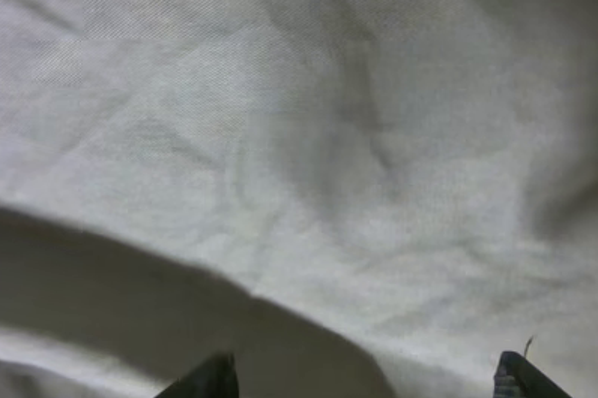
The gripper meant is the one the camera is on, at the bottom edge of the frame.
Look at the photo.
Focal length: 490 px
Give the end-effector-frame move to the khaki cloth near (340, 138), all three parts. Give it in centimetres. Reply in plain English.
To get to the khaki cloth near (340, 138): 0.6 cm left, 4.2 cm up and 2.8 cm forward.

